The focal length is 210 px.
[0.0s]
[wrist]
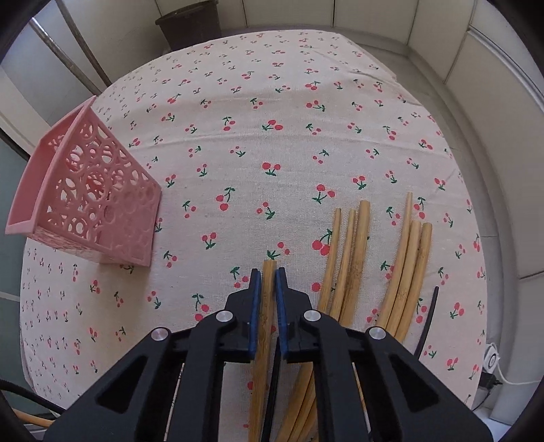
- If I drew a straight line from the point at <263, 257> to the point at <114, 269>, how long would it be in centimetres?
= 12.7
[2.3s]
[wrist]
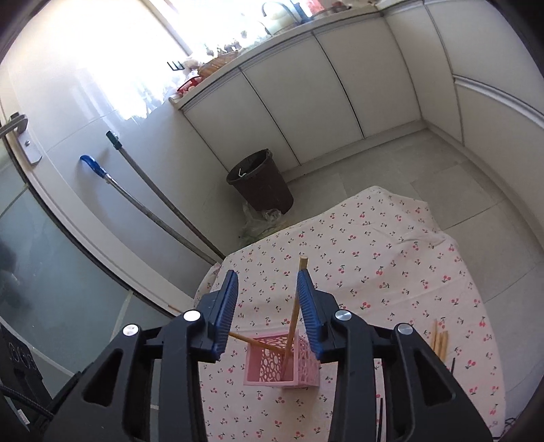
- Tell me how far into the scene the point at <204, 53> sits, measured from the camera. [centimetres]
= 115.3
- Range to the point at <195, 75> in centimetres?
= 93.9
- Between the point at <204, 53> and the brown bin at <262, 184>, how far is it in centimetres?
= 123.8
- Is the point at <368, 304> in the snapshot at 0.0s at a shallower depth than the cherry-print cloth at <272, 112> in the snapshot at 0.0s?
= yep
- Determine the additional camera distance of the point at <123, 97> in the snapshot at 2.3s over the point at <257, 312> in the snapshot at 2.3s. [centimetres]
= 20.4
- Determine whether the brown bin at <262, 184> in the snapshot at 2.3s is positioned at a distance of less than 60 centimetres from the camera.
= nope
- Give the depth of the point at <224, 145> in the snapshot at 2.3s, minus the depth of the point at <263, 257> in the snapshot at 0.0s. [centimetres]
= 97.5
